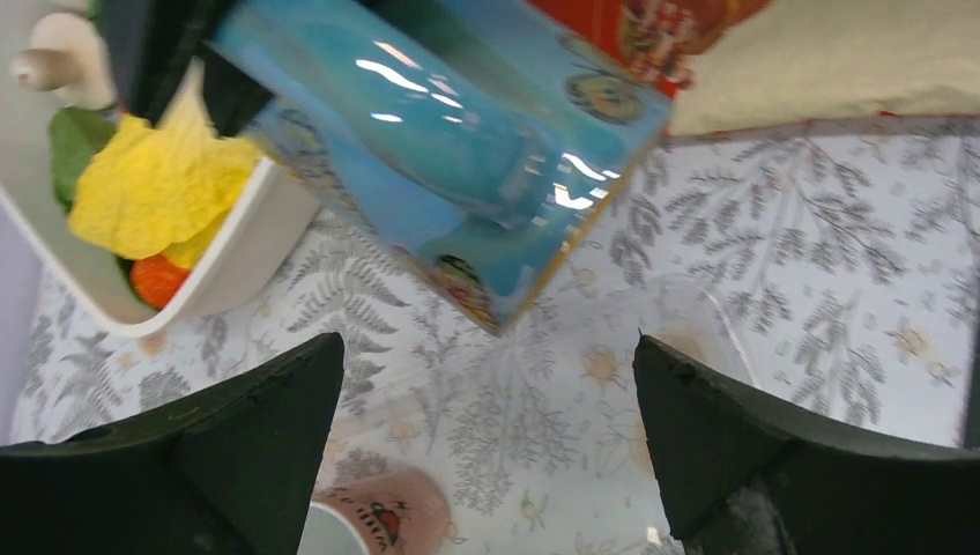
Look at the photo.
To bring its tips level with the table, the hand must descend 5.2 inches.
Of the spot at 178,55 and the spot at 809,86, the spot at 178,55 is higher.
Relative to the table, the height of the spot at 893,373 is 0.0 inches.
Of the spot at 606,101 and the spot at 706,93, the spot at 706,93 is lower.
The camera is 10.7 inches above the table.
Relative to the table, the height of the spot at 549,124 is 7.4 inches.
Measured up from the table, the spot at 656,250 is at 0.0 inches.
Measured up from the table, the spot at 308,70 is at 8.5 inches.
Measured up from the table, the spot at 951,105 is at 1.0 inches.
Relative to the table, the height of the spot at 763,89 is 1.1 inches.
